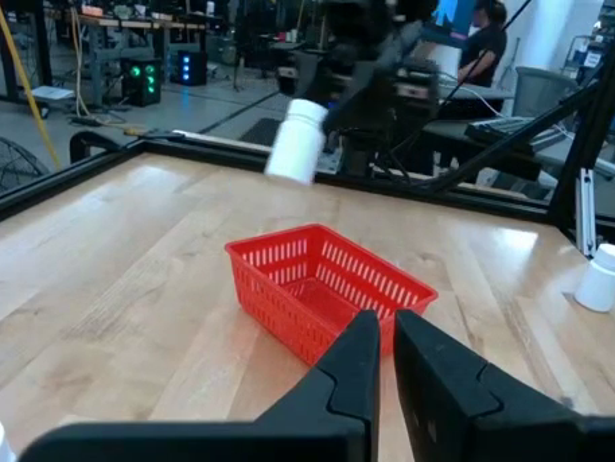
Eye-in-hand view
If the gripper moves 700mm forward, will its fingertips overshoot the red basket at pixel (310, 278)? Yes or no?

Yes

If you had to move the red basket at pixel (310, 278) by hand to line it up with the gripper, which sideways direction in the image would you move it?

Right

